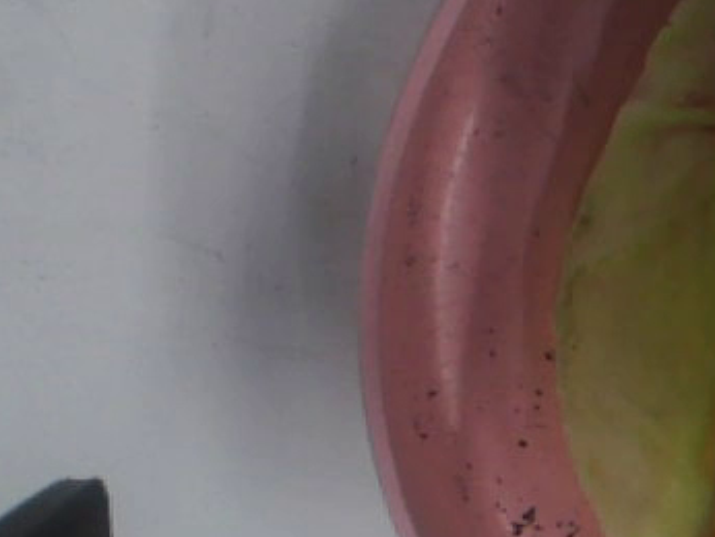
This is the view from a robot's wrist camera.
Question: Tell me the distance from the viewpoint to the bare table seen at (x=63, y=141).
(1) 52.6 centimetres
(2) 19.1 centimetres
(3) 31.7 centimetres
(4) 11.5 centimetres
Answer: (2) 19.1 centimetres

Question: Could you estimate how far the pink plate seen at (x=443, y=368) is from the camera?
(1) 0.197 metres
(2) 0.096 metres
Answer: (1) 0.197 metres

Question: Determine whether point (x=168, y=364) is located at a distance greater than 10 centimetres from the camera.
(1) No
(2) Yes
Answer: (2) Yes

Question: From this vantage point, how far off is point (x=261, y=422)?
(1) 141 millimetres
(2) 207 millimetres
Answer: (2) 207 millimetres

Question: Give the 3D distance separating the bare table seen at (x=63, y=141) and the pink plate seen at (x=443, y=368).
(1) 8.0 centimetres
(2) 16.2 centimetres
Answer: (1) 8.0 centimetres

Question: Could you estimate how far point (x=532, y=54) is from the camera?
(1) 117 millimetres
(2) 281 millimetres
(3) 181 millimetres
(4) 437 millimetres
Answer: (3) 181 millimetres

